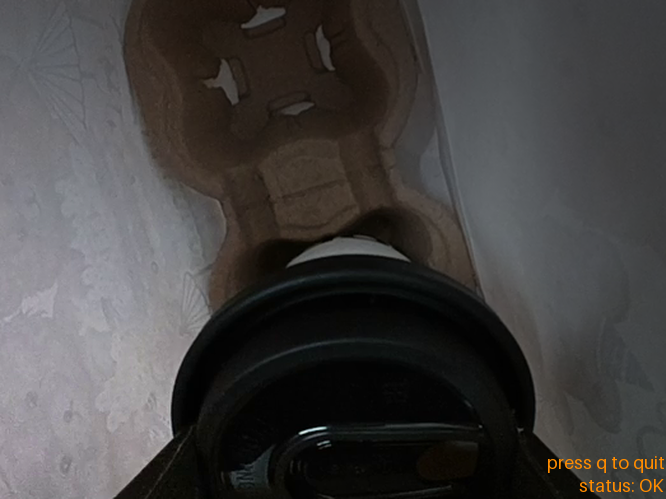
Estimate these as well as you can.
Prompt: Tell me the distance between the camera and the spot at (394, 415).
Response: 7.6 cm

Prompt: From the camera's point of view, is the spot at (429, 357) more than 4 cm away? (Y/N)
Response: Y

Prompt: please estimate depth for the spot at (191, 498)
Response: 7.8 cm

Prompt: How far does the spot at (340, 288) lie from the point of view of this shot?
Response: 8.6 cm

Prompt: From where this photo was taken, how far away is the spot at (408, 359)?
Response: 7.4 cm

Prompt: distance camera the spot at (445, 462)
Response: 7.7 cm

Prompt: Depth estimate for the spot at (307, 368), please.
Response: 7.5 cm

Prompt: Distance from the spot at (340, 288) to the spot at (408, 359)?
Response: 2.0 cm

